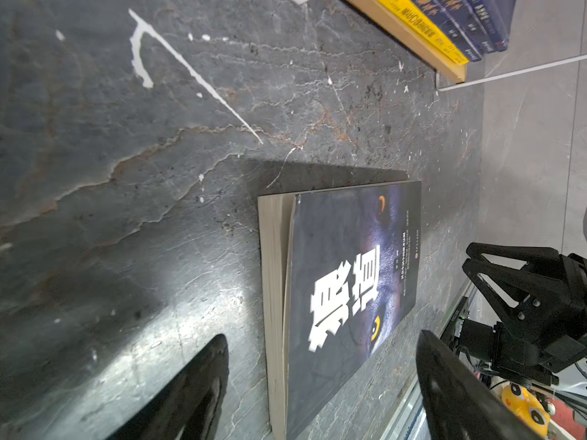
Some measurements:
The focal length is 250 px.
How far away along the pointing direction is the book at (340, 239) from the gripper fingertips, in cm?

8 centimetres

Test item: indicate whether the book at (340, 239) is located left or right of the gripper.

right

